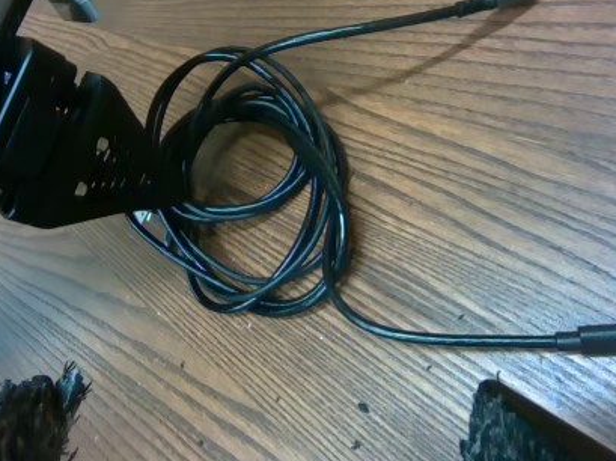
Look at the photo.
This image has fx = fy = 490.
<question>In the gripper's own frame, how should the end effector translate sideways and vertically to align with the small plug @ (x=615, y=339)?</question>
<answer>Right by 12 cm, then down by 3 cm</answer>
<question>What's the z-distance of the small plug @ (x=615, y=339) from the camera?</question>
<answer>16 cm</answer>
